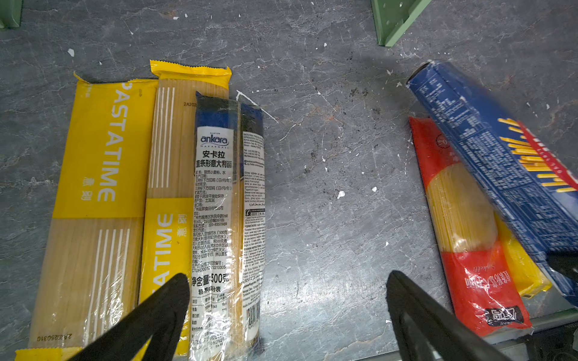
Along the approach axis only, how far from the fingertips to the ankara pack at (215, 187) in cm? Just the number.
12
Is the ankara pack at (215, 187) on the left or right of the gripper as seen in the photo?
left
